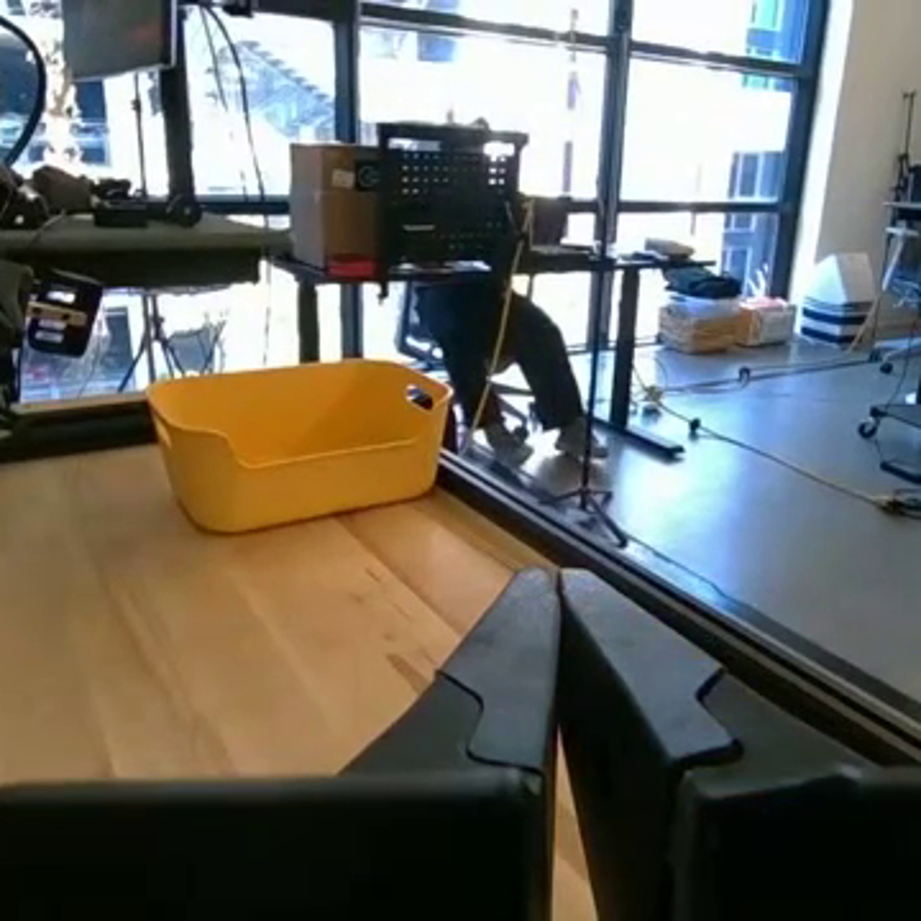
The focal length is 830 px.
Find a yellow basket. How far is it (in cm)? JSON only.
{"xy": [315, 410], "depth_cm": 68.5}
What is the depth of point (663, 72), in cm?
436.1
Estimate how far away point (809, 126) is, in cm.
488.1
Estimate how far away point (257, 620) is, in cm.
45.5
